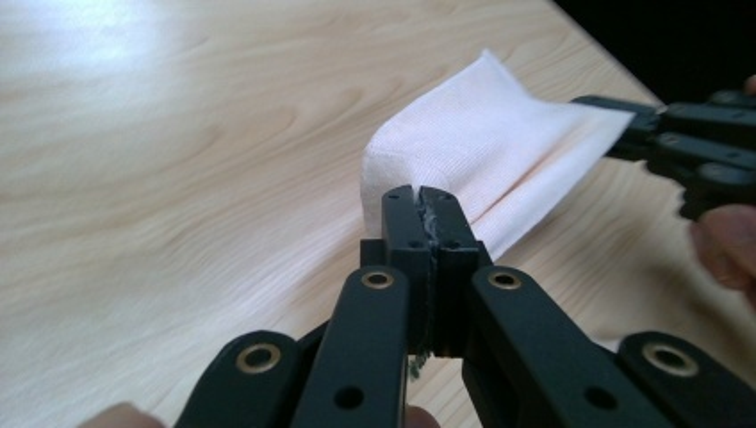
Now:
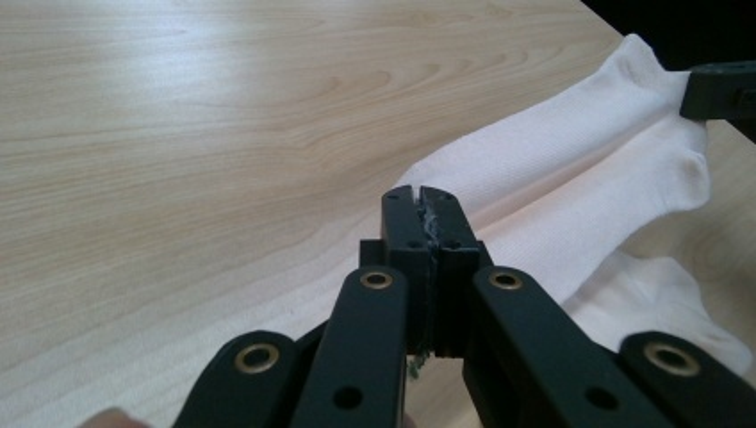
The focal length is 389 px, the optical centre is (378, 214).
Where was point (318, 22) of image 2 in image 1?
[197, 40]
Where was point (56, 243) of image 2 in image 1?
out of view
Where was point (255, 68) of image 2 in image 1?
[93, 125]
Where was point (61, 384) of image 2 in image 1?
out of view
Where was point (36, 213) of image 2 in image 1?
out of view
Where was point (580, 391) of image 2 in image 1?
on the gripper
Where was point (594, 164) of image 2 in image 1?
moved
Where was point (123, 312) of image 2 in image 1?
out of view
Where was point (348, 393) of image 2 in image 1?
on the gripper
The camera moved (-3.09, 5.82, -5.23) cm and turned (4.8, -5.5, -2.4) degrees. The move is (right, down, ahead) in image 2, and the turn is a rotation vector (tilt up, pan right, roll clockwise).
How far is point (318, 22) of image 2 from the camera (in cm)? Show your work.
Match in image 1: (197, 40)
Lens distortion: small
Without the rotation = (197, 40) rotated by (-4.8, 5.5, 2.4) degrees = (252, 77)
Parallax in x = 252 − 318 = -66 px
Pixels from centre = 252 − 378 = -126 px
Depth = (focal length × move right − pixels from centre × move ahead) ÷ parallax = (389 × (-3.09) − (-126) × (-5.23)) ÷ (-66) = (-1202.01 − 658.98) ÷ (-66) = -1860.99 ÷ (-66) = 28.2 cm
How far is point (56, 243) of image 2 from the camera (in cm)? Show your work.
Match in image 1: out of view, so can't triangulate
Depth by eye ≈ 14.2 cm
